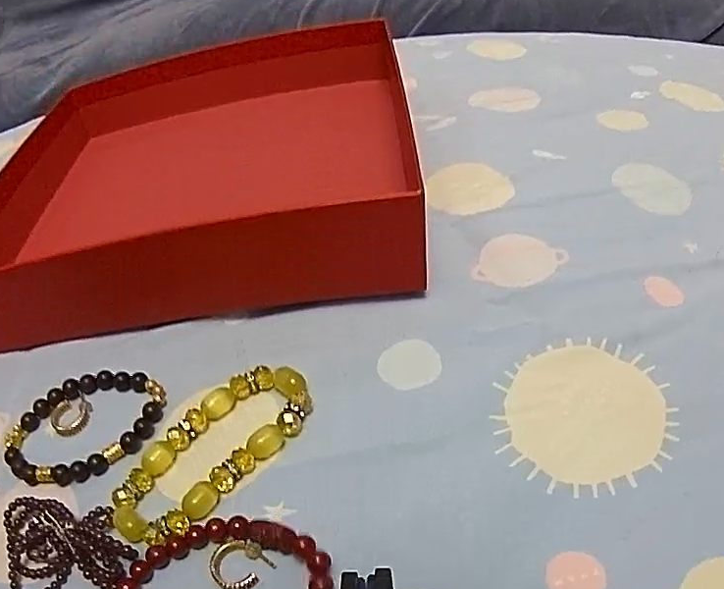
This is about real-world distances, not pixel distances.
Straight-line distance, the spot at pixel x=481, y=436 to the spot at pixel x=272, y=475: 7.4 cm.
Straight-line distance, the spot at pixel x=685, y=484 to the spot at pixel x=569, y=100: 28.8 cm.
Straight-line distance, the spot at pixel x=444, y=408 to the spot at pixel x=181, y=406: 10.4 cm.
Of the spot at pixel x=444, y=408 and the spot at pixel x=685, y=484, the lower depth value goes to the spot at pixel x=685, y=484.
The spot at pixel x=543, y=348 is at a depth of 23.0 cm.
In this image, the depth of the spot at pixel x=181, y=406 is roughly 23.3 cm.
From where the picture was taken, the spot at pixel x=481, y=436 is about 20.4 cm away.
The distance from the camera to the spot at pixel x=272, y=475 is 20.3 cm.
